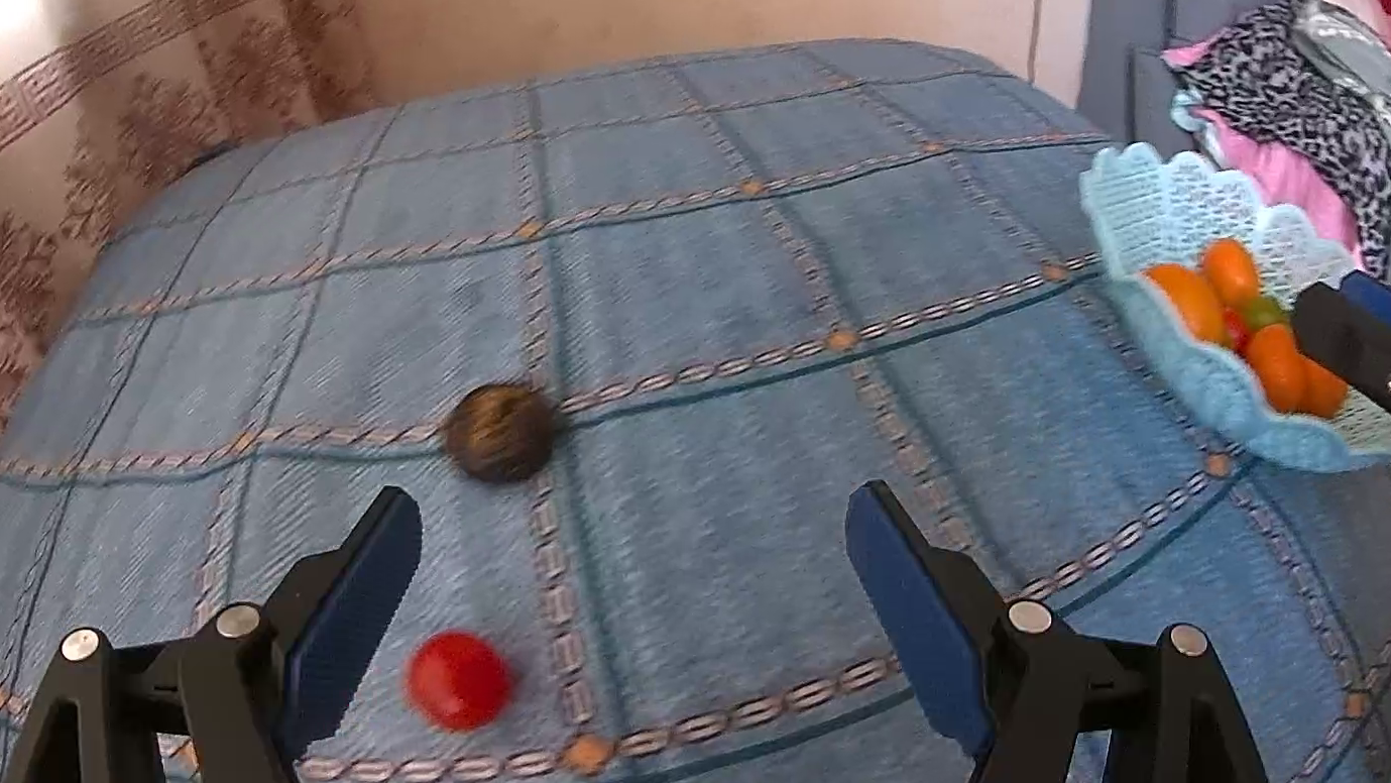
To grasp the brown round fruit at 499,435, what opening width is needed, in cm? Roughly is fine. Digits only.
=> 4
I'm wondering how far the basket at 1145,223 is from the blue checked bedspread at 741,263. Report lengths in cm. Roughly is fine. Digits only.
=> 22
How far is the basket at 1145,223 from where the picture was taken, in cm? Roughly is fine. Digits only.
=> 24
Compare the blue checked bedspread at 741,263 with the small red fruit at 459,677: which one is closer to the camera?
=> small red fruit
